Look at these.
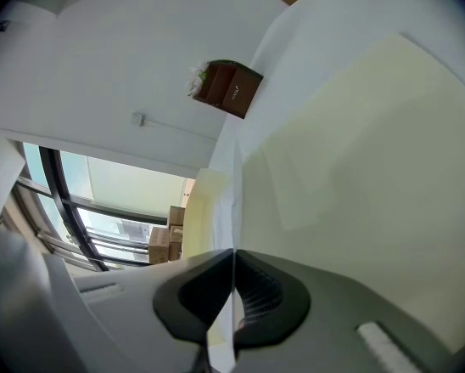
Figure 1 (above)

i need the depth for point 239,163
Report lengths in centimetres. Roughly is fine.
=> 24cm
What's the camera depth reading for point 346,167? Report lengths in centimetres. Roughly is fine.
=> 7cm
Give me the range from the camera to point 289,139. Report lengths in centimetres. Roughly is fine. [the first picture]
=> 13cm
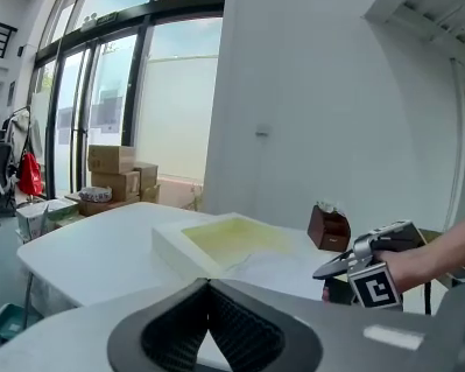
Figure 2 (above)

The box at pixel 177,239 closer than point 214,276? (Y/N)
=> N
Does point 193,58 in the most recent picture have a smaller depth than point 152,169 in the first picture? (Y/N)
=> N
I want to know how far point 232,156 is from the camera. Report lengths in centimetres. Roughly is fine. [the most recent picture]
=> 126cm
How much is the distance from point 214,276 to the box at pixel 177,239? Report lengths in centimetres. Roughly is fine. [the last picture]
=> 14cm
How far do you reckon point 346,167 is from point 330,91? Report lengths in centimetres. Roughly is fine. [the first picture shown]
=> 8cm
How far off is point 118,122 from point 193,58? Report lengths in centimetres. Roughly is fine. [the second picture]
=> 105cm
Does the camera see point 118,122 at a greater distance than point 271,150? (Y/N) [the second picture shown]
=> Y
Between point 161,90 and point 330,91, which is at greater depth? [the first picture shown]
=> point 161,90
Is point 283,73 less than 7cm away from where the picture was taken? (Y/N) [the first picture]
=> N
